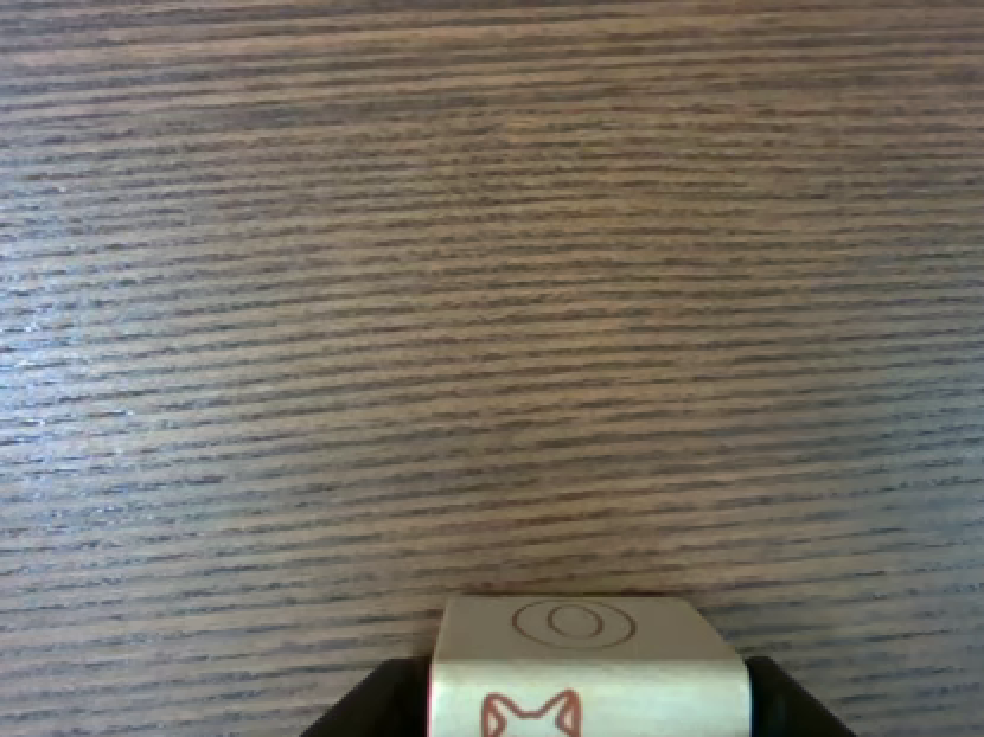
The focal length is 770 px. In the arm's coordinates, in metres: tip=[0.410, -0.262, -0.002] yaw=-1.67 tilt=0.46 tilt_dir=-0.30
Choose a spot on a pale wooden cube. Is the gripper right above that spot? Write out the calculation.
Pale wooden cube: at (591, 695)
Spot straight below the gripper: (581, 699)
Error right in the image: about -0.002 m
Error up in the image: about 0.008 m
Image right, in the arm's axes = (cos(yaw), sin(yaw)) = (cos(-1.67), sin(-1.67)) = (-0.099, -0.995)
Image up, in the arm's axes = (-sin(yaw), cos(yaw)) = (0.995, -0.099)
Move = error right * image right + error up * image up = -0.002 * (-0.099, -0.995) + 0.008 * (0.995, -0.099) = (0.008, 0.001) m
New position = tip + move = (0.410, -0.262) + (0.008, 0.001) = (0.418, -0.261) m
Distance to move = sqrt(0.008^2 + 0.001^2) = 0.008 m
Lined up (within 0.02 m)? 0.008 < 0.02, so yes
